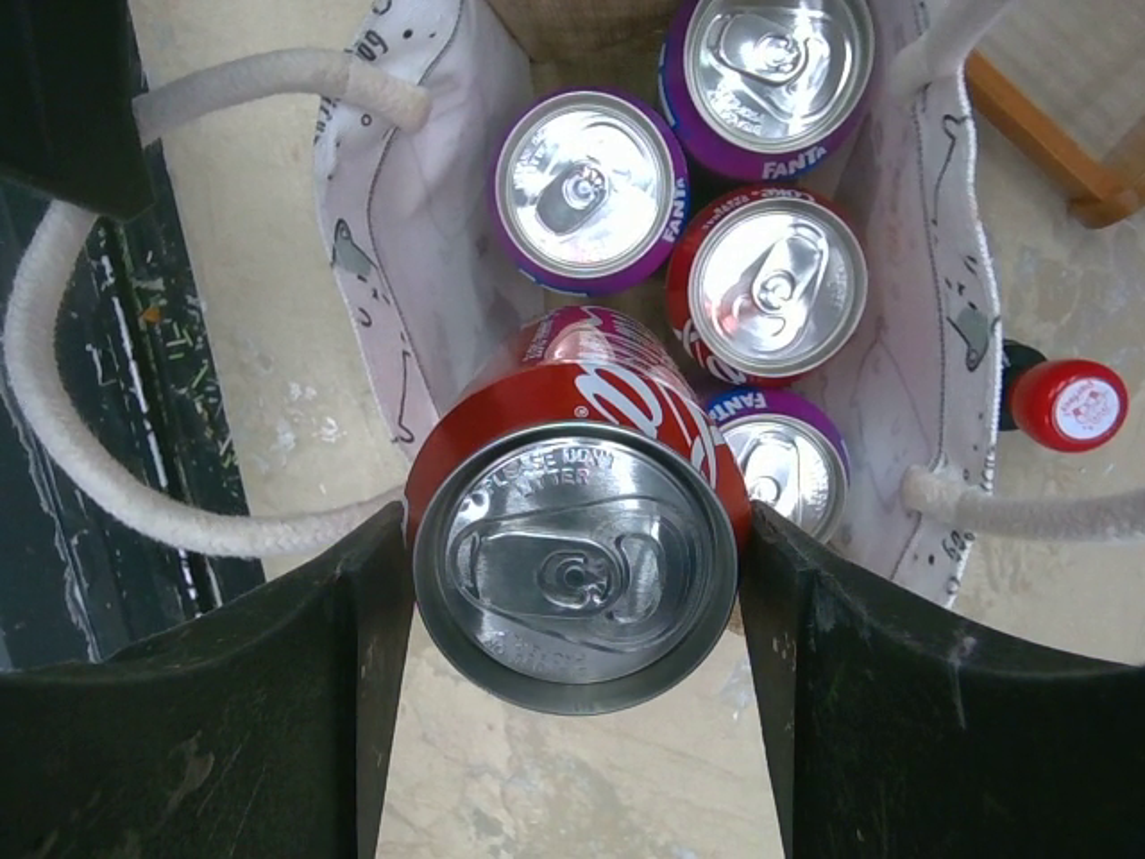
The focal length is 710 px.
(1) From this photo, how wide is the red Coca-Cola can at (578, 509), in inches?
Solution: 2.6 inches
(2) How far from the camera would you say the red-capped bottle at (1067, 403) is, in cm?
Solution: 25.8 centimeters
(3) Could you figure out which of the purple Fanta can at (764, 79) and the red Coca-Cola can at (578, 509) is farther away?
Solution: the purple Fanta can
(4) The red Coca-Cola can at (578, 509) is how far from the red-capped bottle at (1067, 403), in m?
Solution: 0.227 meters
